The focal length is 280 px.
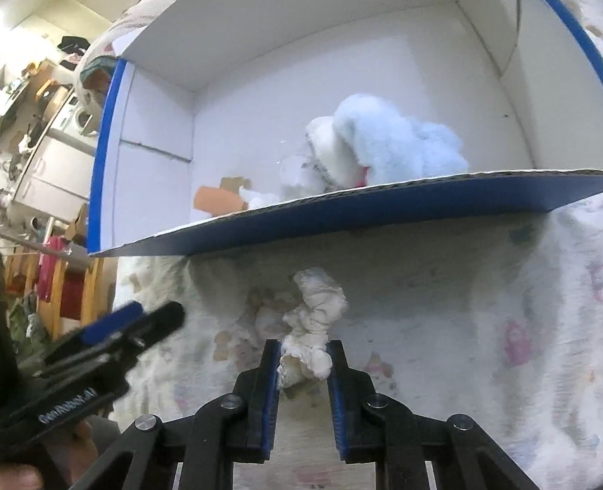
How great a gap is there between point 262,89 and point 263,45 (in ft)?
0.194

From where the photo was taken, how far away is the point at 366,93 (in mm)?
200

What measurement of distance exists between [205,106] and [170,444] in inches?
13.32

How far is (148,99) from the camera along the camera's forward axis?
9.57 inches

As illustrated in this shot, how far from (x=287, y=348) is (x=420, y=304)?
89 mm

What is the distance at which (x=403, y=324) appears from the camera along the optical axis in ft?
0.513

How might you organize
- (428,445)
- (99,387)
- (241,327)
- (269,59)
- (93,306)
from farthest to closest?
(93,306) → (269,59) → (241,327) → (99,387) → (428,445)

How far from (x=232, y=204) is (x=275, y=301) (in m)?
0.087

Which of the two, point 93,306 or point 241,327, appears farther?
point 93,306

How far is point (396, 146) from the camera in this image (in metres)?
0.106

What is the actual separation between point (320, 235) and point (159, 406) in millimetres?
238

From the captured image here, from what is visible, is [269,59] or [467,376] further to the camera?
[269,59]

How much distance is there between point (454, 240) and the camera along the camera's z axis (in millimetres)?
157

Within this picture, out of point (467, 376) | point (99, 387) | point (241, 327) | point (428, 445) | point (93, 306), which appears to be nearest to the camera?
point (428, 445)

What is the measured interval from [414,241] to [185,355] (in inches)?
8.67

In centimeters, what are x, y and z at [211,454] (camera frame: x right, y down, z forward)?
(-2.2, 4.9, 4.9)

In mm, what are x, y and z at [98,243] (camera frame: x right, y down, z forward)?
(-170, -6, 190)

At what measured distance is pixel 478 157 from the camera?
158 mm

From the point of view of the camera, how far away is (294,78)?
0.236 meters

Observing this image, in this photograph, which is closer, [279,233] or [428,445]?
[428,445]

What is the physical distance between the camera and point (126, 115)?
0.217 meters

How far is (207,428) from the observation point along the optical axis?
0.059 metres

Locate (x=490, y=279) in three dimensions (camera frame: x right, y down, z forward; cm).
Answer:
(11.3, 1.7, 13.8)
